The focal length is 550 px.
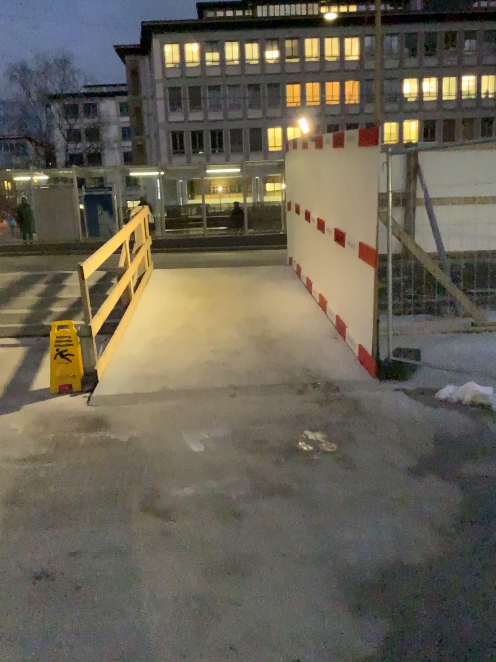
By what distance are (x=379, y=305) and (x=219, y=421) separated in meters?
1.86

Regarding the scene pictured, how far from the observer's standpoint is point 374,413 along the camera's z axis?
3.97m

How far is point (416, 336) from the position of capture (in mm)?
4930

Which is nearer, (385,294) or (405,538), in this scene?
(405,538)

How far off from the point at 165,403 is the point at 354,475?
5.85ft

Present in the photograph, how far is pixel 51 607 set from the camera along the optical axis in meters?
2.14

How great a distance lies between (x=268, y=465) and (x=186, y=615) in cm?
127

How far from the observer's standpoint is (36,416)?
4.20 metres

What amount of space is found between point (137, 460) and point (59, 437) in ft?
2.42

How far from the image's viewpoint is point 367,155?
461cm

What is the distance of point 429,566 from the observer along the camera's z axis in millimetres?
2293

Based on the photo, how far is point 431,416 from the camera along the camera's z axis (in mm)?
3877

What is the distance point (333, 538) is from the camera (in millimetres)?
2512

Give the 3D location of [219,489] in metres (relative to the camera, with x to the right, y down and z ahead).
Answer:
(-0.15, 0.91, 3.01)

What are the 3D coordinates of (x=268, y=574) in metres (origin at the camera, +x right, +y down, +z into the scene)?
(0.09, 1.04, 2.28)

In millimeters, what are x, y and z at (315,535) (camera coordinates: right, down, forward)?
(317, 981, 2537)

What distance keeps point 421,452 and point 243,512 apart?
1230mm

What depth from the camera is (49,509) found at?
2.85 meters

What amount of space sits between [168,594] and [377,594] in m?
0.83
